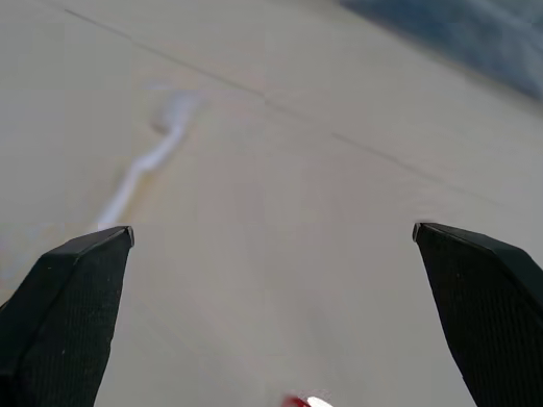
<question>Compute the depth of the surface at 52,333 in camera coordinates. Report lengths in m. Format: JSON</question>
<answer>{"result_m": 0.061}</answer>
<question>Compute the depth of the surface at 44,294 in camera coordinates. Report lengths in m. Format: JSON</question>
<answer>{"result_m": 0.063}</answer>
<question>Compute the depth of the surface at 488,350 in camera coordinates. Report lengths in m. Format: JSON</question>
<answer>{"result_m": 0.073}</answer>
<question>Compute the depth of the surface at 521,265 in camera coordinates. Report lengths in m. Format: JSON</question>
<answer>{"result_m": 0.070}</answer>
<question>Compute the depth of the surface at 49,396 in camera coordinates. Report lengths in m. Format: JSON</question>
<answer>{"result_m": 0.060}</answer>
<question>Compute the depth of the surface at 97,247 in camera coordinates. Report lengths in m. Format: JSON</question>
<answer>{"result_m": 0.080}</answer>
